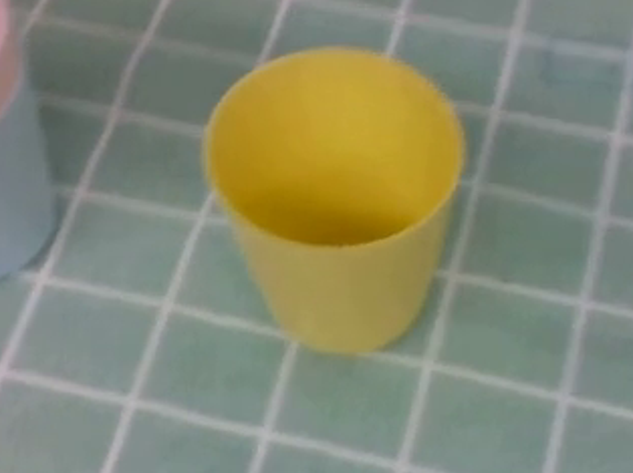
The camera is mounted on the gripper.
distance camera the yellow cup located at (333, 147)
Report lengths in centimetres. Around 41.8 cm.
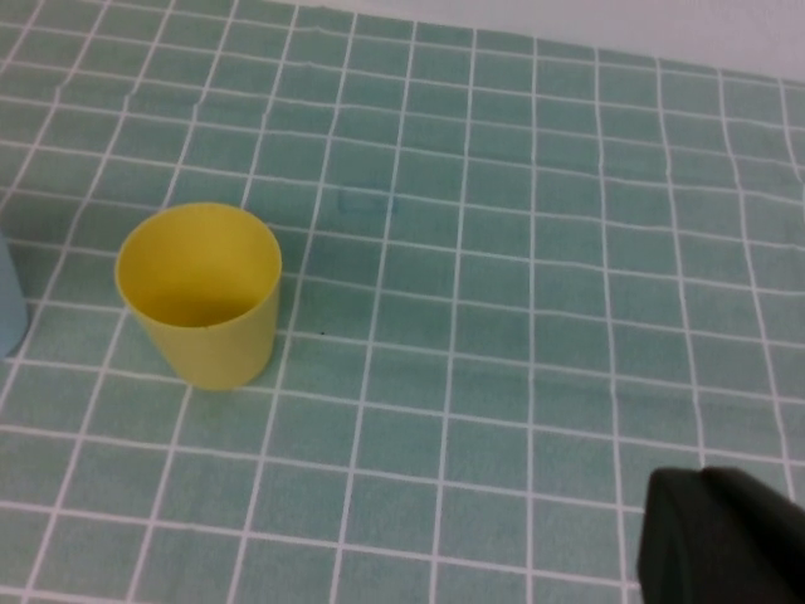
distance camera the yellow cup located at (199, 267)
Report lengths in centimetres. Around 42.1 cm.
